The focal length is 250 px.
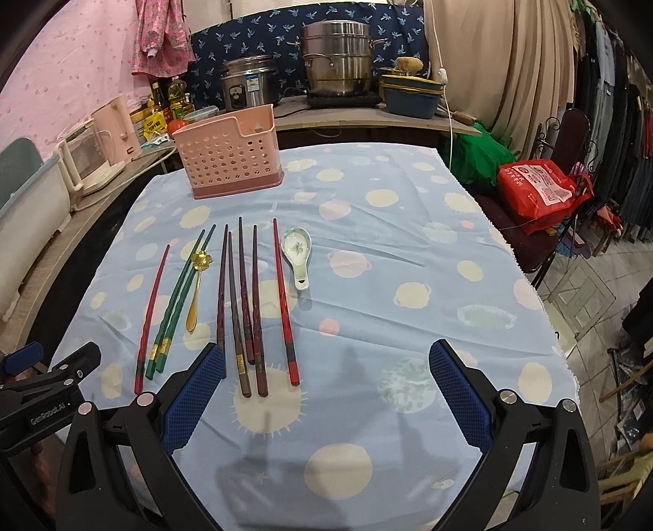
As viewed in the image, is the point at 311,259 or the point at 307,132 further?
the point at 307,132

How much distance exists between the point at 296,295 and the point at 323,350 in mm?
70

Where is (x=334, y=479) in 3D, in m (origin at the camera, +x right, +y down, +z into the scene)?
(0.004, 0.153, 0.144)

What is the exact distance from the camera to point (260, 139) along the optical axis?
0.371 m

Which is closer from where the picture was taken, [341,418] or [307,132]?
[341,418]

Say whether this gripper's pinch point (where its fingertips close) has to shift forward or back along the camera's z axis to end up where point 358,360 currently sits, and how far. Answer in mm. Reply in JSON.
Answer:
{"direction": "forward", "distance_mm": 82}

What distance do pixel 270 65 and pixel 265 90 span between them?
0.122m

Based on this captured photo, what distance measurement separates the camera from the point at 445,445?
152 mm

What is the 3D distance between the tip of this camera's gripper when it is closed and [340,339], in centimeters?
10.1

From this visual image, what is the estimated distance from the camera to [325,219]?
0.350 metres

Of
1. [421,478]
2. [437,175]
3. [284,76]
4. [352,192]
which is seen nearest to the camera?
[421,478]

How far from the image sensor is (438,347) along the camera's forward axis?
0.331 feet

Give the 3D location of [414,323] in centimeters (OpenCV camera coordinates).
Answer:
(8.4, 4.7, 23.2)

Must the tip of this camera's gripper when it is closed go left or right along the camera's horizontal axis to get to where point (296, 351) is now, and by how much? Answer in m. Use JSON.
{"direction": "left", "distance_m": 0.030}

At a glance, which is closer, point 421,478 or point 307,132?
point 421,478

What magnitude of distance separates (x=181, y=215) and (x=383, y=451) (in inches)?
18.36

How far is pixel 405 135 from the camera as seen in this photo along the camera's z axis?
0.785 meters

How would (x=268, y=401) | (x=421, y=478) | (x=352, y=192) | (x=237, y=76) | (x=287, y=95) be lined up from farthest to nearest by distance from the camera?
1. (x=287, y=95)
2. (x=237, y=76)
3. (x=352, y=192)
4. (x=268, y=401)
5. (x=421, y=478)

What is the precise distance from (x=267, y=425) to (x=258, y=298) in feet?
0.433

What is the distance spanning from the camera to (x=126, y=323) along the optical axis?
0.814 feet

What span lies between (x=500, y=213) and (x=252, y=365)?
3.311 ft

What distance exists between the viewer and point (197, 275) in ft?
0.977

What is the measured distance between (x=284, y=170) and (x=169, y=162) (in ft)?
1.927

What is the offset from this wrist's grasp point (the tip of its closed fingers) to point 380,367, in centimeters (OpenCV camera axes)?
(4.4, 4.4, 7.6)

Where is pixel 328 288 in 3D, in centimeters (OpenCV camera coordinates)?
(0.0, 1.5, 26.8)

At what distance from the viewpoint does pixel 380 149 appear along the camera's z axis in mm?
540

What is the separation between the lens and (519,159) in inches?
36.76
